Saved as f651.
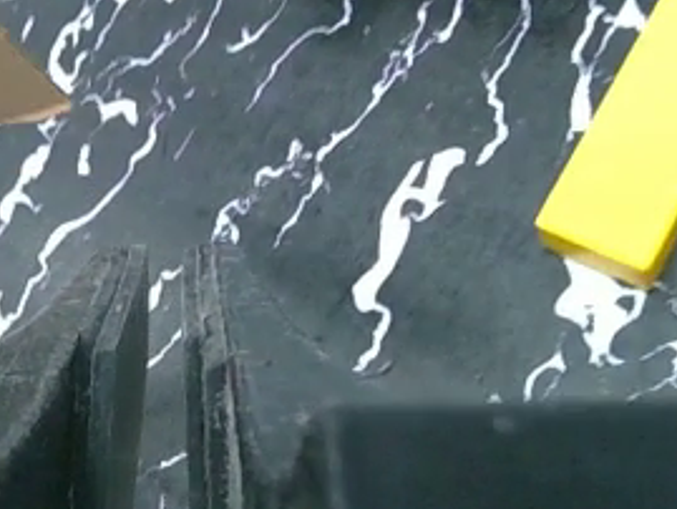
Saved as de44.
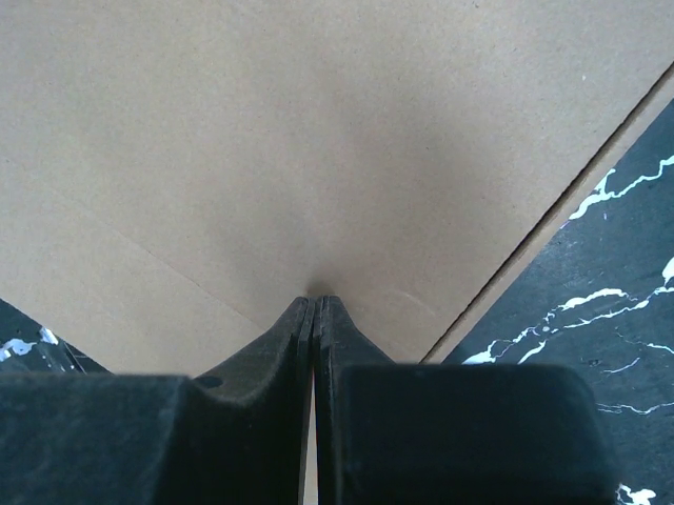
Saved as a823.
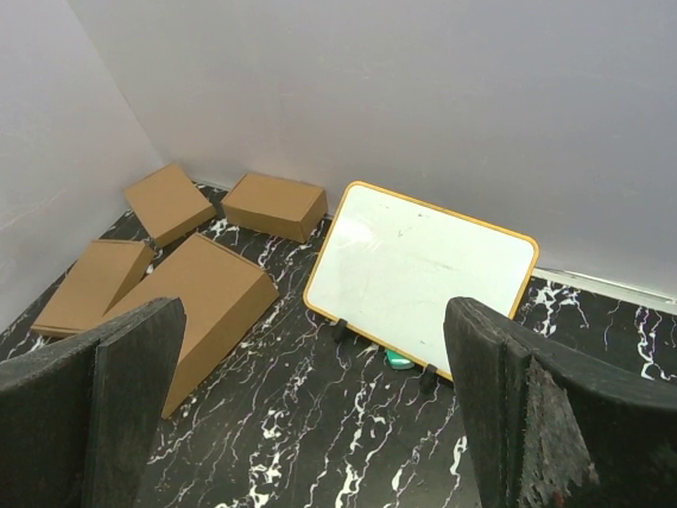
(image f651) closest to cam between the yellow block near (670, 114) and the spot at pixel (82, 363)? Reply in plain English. In the depth comparison of the yellow block near (670, 114) and the spot at pixel (82, 363), the closer one is the spot at pixel (82, 363).
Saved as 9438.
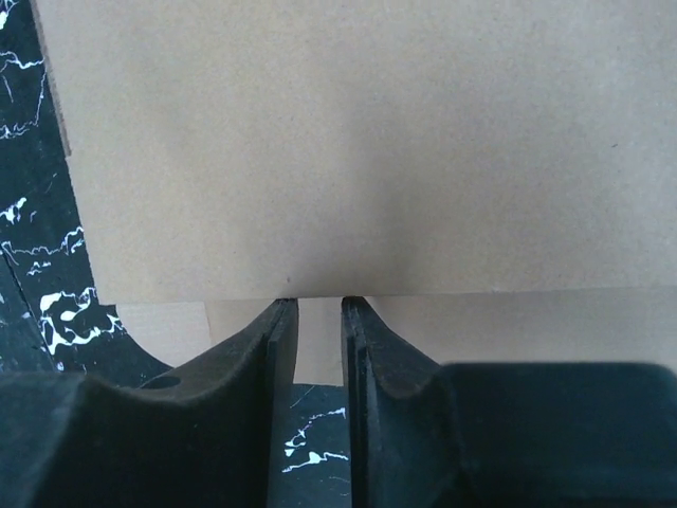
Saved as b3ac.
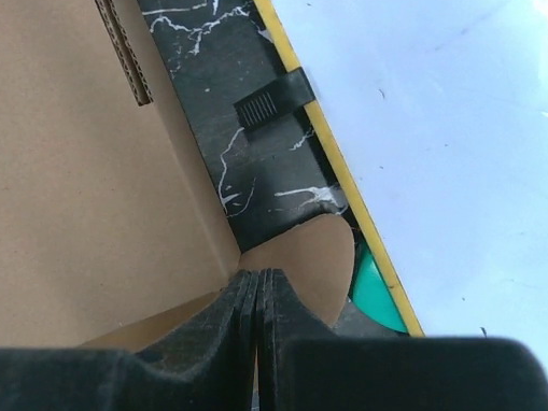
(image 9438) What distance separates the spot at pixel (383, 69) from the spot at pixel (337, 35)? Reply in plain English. Taking depth into account, the spot at pixel (383, 69) and the spot at pixel (337, 35) are 16 mm apart.
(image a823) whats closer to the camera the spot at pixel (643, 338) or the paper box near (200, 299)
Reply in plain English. In the depth comparison of the spot at pixel (643, 338) and the paper box near (200, 299), the closer one is the spot at pixel (643, 338).
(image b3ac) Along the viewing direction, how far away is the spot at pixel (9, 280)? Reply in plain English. The picture puts the spot at pixel (9, 280) at a depth of 179 mm.
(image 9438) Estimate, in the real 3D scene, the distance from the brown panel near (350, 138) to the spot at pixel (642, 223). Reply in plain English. Going straight from the brown panel near (350, 138) to the spot at pixel (642, 223) covers 76 mm.
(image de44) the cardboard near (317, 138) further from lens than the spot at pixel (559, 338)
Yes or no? No
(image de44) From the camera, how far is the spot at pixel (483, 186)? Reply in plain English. Looking through the camera, the spot at pixel (483, 186) is about 129 mm away.
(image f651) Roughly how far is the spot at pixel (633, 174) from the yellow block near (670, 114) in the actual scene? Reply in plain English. From the spot at pixel (633, 174) to the yellow block near (670, 114) it is 19 mm.
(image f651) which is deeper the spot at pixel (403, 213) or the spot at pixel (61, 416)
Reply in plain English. Of the spot at pixel (403, 213) and the spot at pixel (61, 416), the more remote from the camera is the spot at pixel (403, 213).
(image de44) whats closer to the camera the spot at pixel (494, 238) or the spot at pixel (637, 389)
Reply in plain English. Looking at the spot at pixel (494, 238) and the spot at pixel (637, 389), the camera sits closer to the spot at pixel (494, 238).
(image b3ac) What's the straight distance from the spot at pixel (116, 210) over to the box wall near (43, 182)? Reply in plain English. The vector from the spot at pixel (116, 210) to the box wall near (43, 182) has a length of 33 mm.
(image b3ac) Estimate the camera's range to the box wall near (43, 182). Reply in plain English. The distance between the camera and the box wall near (43, 182) comes out to 182 mm.
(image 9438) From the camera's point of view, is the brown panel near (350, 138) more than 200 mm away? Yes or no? No
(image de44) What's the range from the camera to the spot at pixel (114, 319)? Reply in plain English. Looking through the camera, the spot at pixel (114, 319) is about 175 mm away.
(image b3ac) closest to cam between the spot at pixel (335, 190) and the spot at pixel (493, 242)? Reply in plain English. The nearer to the camera, of the spot at pixel (335, 190) and the spot at pixel (493, 242), is the spot at pixel (493, 242).
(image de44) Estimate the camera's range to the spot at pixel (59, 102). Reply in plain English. Measured from the camera, the spot at pixel (59, 102) is 150 mm away.
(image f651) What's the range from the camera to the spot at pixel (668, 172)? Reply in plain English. Along the camera's viewing axis, the spot at pixel (668, 172) is 247 mm out.
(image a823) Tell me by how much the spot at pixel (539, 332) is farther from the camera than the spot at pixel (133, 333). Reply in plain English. Depth-wise, the spot at pixel (539, 332) exceeds the spot at pixel (133, 333) by 556 mm.
